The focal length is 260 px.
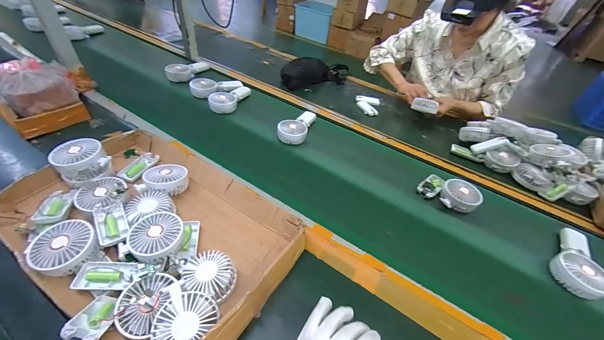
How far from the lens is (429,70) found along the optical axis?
3.400ft

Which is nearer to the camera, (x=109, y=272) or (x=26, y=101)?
(x=109, y=272)

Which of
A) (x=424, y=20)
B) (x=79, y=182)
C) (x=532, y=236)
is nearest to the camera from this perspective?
(x=79, y=182)

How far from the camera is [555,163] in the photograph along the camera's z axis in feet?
2.263

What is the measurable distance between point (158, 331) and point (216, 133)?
1.746 ft

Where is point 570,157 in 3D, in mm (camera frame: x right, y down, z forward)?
(724, -33, 690)

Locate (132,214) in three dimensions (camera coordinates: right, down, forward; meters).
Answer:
(-0.321, 0.085, 0.485)

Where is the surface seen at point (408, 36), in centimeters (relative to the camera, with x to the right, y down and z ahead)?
(43.5, -54.4, 104.2)

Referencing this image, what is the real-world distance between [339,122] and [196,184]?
49.3 cm

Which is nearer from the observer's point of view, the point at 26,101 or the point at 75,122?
the point at 26,101

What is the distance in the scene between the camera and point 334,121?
0.861 metres

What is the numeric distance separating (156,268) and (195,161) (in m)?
0.274

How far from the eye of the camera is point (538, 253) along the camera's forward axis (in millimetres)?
576

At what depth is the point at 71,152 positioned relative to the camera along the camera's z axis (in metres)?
0.519

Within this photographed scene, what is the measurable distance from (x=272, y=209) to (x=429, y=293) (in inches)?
13.38

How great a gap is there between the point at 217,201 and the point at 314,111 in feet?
1.556

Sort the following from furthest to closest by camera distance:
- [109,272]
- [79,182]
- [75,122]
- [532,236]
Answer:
[75,122] > [532,236] > [79,182] > [109,272]

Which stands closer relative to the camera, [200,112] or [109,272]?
[109,272]

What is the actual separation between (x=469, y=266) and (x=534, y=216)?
0.776 feet

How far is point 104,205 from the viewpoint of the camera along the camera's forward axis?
491mm

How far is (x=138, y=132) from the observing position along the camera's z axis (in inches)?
25.60

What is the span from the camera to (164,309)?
356 millimetres

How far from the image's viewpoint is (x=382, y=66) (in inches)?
43.33
